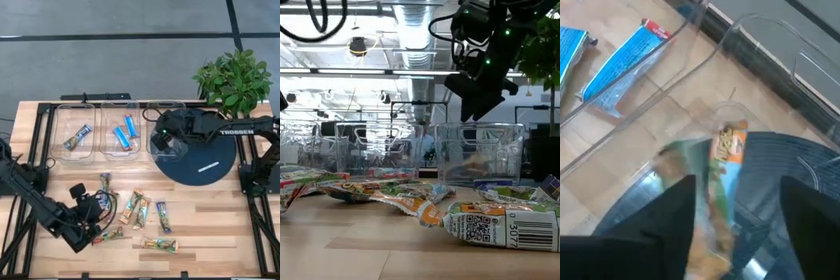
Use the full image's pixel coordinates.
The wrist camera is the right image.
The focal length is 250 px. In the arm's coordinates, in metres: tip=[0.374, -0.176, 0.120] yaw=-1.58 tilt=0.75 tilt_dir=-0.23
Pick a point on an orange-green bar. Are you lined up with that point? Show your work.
Orange-green bar: pixel (725, 159)
Going straight down, the gripper lands at: (695, 213)
Offset right in the picture ≈ 0.024 m
Offset up in the picture ≈ 0.049 m
Picture right, in the arm's axes = (cos(yaw), sin(yaw)) = (cos(-1.58), sin(-1.58)) = (-0.009, -1.000)
Picture up, in the arm's axes = (-sin(yaw), cos(yaw)) = (1.000, -0.009)
Move = offset right × picture right + offset up × picture up = 0.024 × (-0.009, -1.000) + 0.049 × (1.000, -0.009) = (0.049, -0.024) m
Goal = tip + move = (0.374, -0.176) + (0.049, -0.024) = (0.423, -0.200) m
Distance to move = √(0.049² + (-0.024)²) = 0.055 m
Lined up (within 0.02 m)? 0.055 ≥ 0.02, so no
